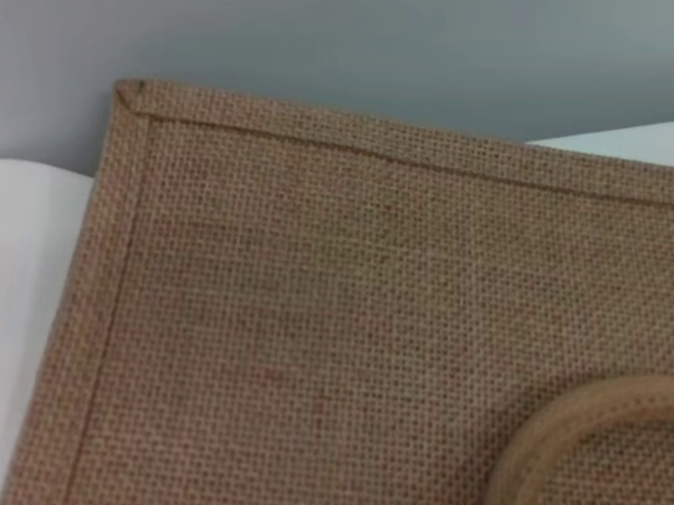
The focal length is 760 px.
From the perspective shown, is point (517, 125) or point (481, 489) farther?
point (517, 125)

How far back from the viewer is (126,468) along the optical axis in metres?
0.177

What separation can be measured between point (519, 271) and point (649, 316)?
0.125 ft

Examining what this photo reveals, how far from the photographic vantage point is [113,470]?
0.580ft

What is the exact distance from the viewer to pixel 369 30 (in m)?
0.230

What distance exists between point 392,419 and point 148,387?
61 mm

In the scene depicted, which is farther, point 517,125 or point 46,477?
point 517,125

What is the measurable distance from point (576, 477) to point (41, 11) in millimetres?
183

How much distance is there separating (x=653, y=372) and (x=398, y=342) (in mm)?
69

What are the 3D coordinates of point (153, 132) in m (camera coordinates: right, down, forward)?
(-0.055, -0.036, 0.227)

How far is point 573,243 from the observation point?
22.4 cm

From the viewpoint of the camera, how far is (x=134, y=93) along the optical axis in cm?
22.7

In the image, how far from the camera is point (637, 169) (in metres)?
0.238

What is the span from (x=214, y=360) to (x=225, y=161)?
0.063m

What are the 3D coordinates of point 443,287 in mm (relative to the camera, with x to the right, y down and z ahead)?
(30, 10, 211)

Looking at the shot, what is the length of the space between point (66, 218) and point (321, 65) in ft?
0.297

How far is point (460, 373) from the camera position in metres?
0.198

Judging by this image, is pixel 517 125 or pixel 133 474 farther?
pixel 517 125

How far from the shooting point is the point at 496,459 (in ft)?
0.615

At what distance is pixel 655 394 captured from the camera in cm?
19.3

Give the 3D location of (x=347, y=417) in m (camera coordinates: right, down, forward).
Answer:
(0.003, 0.041, 0.189)
